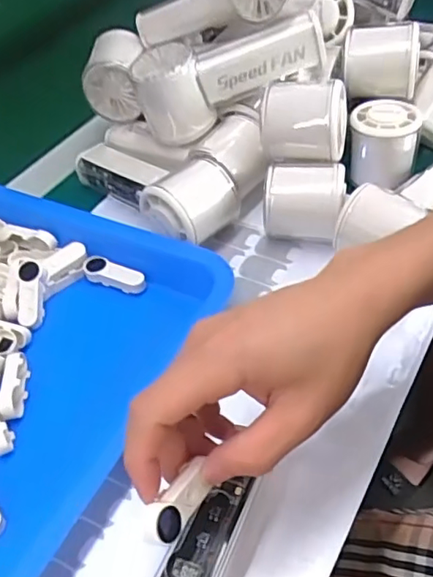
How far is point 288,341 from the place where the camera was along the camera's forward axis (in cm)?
24.2

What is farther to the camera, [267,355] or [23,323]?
[23,323]

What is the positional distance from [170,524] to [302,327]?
103mm

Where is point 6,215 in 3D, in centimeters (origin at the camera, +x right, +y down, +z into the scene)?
(-16.6, -5.5, 48.6)

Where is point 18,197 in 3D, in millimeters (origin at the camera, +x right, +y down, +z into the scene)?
(-155, -69, 483)

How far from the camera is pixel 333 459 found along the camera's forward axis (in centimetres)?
33.6

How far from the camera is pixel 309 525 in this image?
31.2 centimetres

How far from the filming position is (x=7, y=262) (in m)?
0.47

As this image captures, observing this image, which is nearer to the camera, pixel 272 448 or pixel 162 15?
pixel 272 448

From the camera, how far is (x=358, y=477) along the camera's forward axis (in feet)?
1.06

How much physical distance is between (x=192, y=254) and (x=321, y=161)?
0.418ft

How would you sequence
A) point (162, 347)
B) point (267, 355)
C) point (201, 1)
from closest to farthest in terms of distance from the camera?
point (267, 355), point (162, 347), point (201, 1)

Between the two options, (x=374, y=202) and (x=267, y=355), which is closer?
(x=267, y=355)

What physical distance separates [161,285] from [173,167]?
11.2cm

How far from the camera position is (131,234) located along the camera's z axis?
1.456 ft

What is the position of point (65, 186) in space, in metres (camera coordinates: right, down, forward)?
(-0.136, -0.089, 0.556)

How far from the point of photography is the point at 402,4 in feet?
1.83

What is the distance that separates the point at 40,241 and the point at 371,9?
375mm

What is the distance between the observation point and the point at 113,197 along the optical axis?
0.51 meters

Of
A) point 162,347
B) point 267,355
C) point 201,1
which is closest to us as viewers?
point 267,355

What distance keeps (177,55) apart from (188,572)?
0.38 meters

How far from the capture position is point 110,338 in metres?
0.42

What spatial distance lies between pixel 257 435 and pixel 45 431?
177 millimetres
